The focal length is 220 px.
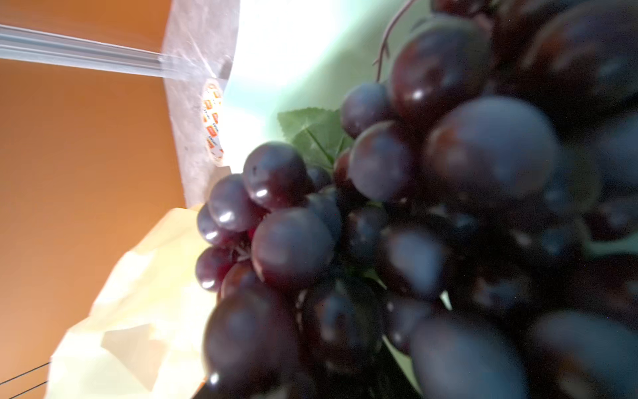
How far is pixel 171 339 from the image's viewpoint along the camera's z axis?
17.9 centimetres

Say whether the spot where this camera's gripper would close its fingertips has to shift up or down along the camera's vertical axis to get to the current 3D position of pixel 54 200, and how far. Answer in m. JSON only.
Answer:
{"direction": "up", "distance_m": 0.035}

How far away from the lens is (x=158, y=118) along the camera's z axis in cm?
61.8

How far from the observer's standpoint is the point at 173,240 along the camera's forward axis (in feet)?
0.762

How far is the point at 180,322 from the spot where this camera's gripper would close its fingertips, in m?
0.151

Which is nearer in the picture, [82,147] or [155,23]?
[155,23]

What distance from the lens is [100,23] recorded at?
0.463m

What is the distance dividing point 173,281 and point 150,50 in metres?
0.619

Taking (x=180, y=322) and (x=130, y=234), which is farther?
(x=130, y=234)

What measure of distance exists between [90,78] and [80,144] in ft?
0.491

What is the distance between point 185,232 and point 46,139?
53.0 cm

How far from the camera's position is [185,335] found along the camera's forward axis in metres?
0.185

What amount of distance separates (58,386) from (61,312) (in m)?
0.539

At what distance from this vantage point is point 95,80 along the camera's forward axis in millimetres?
540

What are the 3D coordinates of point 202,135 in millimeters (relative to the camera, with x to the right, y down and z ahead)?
(-189, -93, 388)

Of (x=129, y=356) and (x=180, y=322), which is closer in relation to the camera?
(x=129, y=356)

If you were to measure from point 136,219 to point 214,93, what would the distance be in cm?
49.2

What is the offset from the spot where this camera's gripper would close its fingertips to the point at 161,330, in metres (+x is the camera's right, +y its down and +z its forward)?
(-0.119, 0.052, 0.085)

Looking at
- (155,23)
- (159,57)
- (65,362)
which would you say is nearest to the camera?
(65,362)

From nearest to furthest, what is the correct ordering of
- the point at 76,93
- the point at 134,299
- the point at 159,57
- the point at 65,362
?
the point at 65,362, the point at 134,299, the point at 76,93, the point at 159,57

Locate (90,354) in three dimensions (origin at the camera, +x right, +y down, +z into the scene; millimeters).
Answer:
(-150, 103, 152)

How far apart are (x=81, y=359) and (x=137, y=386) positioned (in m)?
0.040

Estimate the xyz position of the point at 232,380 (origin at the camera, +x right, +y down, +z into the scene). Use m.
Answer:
(-0.017, 0.038, 0.048)

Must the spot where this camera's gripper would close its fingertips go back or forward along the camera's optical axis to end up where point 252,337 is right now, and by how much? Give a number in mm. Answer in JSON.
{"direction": "back", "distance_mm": 45}

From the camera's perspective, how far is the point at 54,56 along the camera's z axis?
0.491 m

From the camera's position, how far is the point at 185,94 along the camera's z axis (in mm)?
427

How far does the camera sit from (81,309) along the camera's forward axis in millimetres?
519
